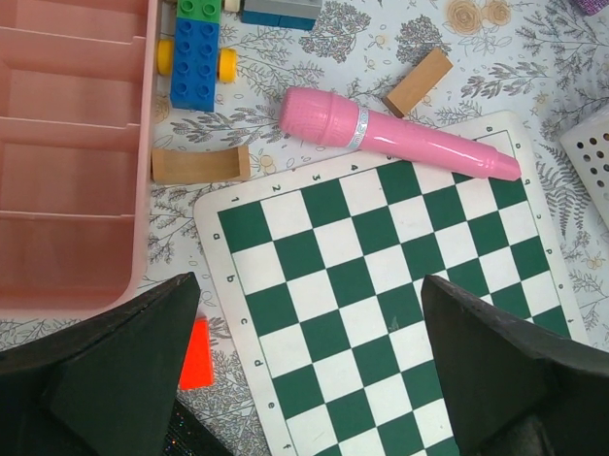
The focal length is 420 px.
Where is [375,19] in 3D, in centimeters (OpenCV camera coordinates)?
(6.8, -19.9, 39.8)

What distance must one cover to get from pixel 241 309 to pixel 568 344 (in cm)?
29.1

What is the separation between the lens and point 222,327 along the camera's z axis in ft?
1.14

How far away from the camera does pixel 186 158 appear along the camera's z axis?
342 millimetres

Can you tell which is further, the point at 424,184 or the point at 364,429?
the point at 424,184

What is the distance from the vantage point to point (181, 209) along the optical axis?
349mm

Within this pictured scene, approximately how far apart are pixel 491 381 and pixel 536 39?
0.47 metres

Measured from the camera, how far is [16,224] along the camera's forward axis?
0.32 meters

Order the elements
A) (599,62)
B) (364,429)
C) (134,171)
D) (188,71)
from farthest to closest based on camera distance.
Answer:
(599,62) → (364,429) → (134,171) → (188,71)

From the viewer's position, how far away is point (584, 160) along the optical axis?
1.348 feet

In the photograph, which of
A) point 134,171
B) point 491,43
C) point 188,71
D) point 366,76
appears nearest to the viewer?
point 188,71

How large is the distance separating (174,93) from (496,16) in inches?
13.40

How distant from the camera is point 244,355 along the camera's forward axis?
34.8 centimetres

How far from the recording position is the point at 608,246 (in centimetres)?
43.4

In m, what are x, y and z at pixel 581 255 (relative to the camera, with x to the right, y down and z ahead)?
(0.288, 0.029, 0.426)

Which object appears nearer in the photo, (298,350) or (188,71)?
(188,71)

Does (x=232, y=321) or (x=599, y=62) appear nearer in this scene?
(x=232, y=321)

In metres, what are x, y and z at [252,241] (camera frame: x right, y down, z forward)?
(-0.045, 0.011, 0.357)

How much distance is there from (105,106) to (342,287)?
250 millimetres

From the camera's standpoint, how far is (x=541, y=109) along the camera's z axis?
1.411ft

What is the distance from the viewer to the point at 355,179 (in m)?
0.38

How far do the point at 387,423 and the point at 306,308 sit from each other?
12.8 cm

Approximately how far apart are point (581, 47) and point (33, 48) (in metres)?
0.52
